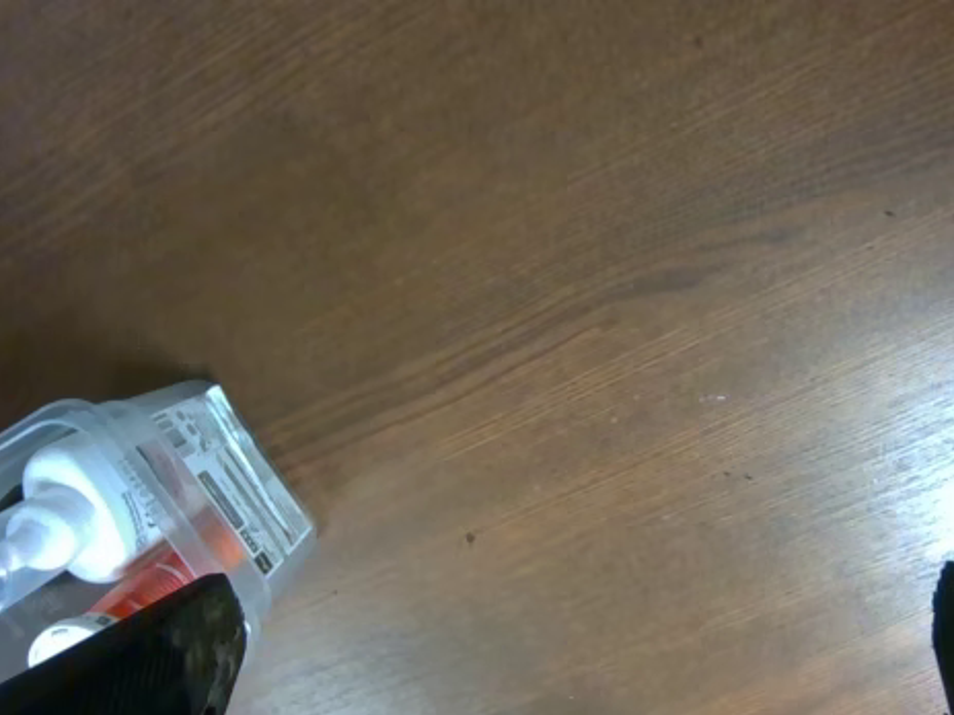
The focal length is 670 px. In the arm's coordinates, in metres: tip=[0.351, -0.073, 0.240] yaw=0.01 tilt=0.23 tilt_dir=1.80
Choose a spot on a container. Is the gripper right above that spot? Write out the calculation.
Container: pixel (167, 440)
Spot straight below the gripper: (590, 338)
Gap right in the picture ≈ -0.182 m
Gap up in the picture ≈ -0.037 m
Picture right, in the arm's axes = (cos(yaw), sin(yaw)) = (cos(0.01), sin(0.01)) = (1.000, 0.010)
Picture up, in the arm's axes = (-sin(yaw), cos(yaw)) = (-0.010, 1.000)
Move = gap right × picture right + gap up × picture up = -0.182 × (1.000, 0.010) + (-0.037) × (-0.010, 1.000) = (-0.182, -0.039) m
Target = tip + move = (0.351, -0.073) + (-0.182, -0.039) = (0.169, -0.112) m
Distance to move = √((-0.182)² + (-0.039)²) = 0.186 m
Lined up (within 0.02 m)? 0.186 ≥ 0.02, so no
